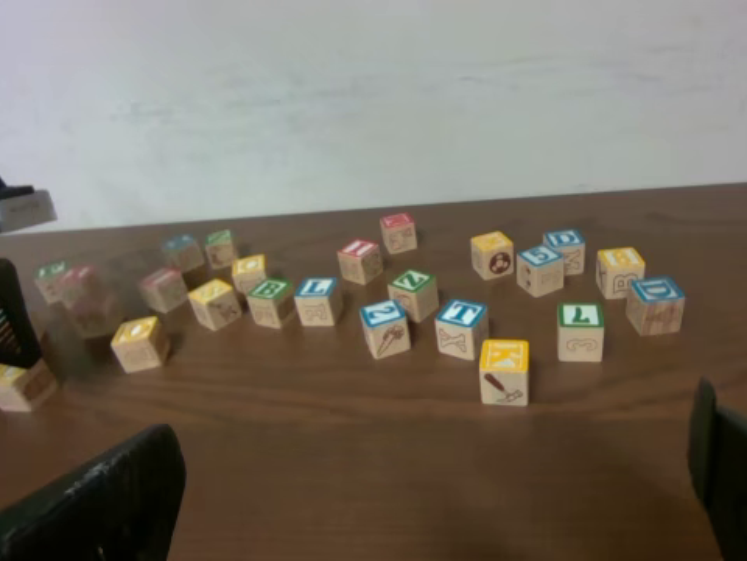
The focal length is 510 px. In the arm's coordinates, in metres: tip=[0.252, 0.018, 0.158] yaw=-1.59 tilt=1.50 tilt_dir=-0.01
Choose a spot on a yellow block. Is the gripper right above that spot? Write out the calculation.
Yellow block: pixel (503, 351)
Where the gripper would land: below the image
Offset right in the image ≈ 0.035 m
Offset up in the image ≈ 0.196 m
Image right, in the arm's axes = (cos(yaw), sin(yaw)) = (cos(-1.59), sin(-1.59)) = (-0.019, -1.000)
Image up, in the arm's axes = (-sin(yaw), cos(yaw)) = (1.000, -0.019)
Move = offset right × image right + offset up × image up = 0.035 × (-0.019, -1.000) + 0.196 × (1.000, -0.019) = (0.195, -0.039) m
Goal = tip + move = (0.252, 0.018) + (0.195, -0.039) = (0.447, -0.021) m
Distance to move = √(0.195² + (-0.039)²) = 0.199 m
Lined up (within 0.02 m)? 0.199 ≥ 0.02, so no
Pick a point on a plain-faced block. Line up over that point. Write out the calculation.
Plain-faced block: pixel (655, 298)
Where the gripper would land: below the image
Offset right in the image ≈ 0.147 m
Offset up in the image ≈ 0.238 m
Image right, in the arm's axes = (cos(yaw), sin(yaw)) = (cos(-1.59), sin(-1.59)) = (-0.019, -1.000)
Image up, in the arm's axes = (-sin(yaw), cos(yaw)) = (1.000, -0.019)
Move = offset right × image right + offset up × image up = 0.147 × (-0.019, -1.000) + 0.238 × (1.000, -0.019) = (0.235, -0.152) m
Goal = tip + move = (0.252, 0.018) + (0.235, -0.152) = (0.487, -0.134) m
Distance to move = √(0.235² + (-0.152)²) = 0.280 m
Lined up already (within 0.02 m)? 0.280 ≥ 0.02, so no
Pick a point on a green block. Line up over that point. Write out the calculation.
Green block: pixel (579, 314)
Where the gripper would land: below the image
Offset right in the image ≈ 0.092 m
Offset up in the image ≈ 0.229 m
Image right, in the arm's axes = (cos(yaw), sin(yaw)) = (cos(-1.59), sin(-1.59)) = (-0.019, -1.000)
Image up, in the arm's axes = (-sin(yaw), cos(yaw)) = (1.000, -0.019)
Move = offset right × image right + offset up × image up = 0.092 × (-0.019, -1.000) + 0.229 × (1.000, -0.019) = (0.227, -0.096) m
Goal = tip + move = (0.252, 0.018) + (0.227, -0.096) = (0.479, -0.078) m
Distance to move = √(0.227² + (-0.096)²) = 0.246 m
Lined up already (within 0.02 m)? 0.246 ≥ 0.02, so no
